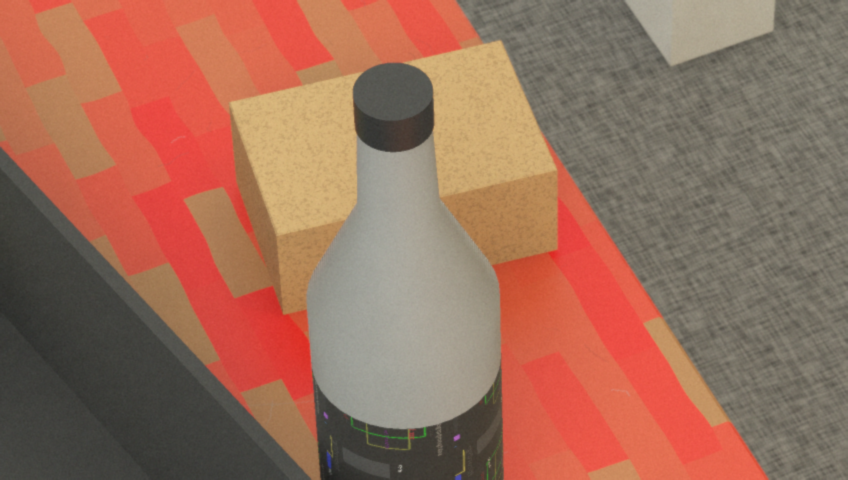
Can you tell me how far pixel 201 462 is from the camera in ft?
5.134

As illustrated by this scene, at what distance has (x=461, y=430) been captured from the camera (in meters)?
1.472

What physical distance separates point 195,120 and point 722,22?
4.124 ft

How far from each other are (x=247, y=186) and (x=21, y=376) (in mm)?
139

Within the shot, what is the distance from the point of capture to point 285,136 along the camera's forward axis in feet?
5.573

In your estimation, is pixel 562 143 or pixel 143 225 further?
pixel 562 143

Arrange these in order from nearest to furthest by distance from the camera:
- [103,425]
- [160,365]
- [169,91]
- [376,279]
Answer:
[376,279] < [160,365] < [103,425] < [169,91]

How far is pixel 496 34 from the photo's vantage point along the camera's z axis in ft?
9.948

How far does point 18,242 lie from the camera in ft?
5.347

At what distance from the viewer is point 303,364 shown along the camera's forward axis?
168.0cm

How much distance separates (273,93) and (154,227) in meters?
0.086

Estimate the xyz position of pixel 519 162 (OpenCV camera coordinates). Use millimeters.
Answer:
(43, -35, 1684)

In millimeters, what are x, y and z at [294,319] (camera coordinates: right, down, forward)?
(-59, 36, 1698)

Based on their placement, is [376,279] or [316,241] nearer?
[376,279]

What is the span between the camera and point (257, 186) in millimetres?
1684

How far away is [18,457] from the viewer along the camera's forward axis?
64.72 inches

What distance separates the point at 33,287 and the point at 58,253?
0.186ft
